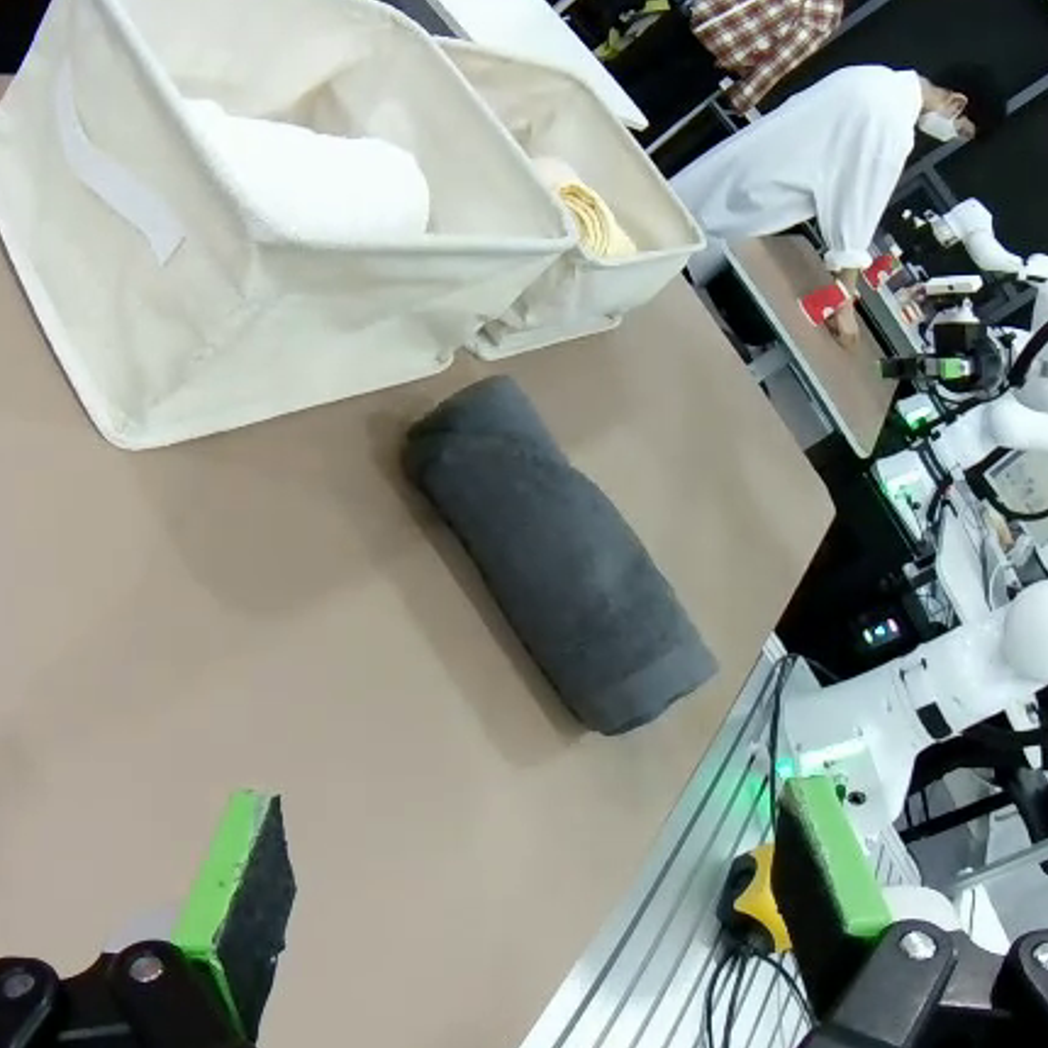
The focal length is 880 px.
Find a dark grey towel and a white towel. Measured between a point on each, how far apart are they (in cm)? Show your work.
Dark grey towel: at (578, 586), depth ≈ 46.7 cm
White towel: at (313, 188), depth ≈ 43.9 cm
Difference across the image ≈ 25.7 cm
Depth difference = 46.7 − 43.9 = 2.8 cm
Distance = √(difference across the image² + depth difference²) = √(25.7² + 2.8²) = 25.9 cm
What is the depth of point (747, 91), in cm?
309.2
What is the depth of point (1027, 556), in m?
2.615
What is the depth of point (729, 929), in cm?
76.1
